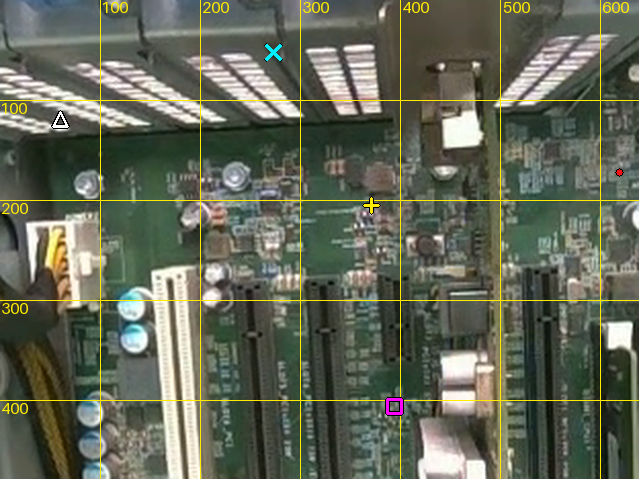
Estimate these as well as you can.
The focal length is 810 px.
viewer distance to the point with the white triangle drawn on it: 8.0 in
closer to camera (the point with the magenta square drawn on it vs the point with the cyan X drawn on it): the point with the cyan X drawn on it
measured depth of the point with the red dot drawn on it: 8.8 in
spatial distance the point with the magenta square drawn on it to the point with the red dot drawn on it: 3.7 in
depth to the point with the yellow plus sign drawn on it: 9.1 in
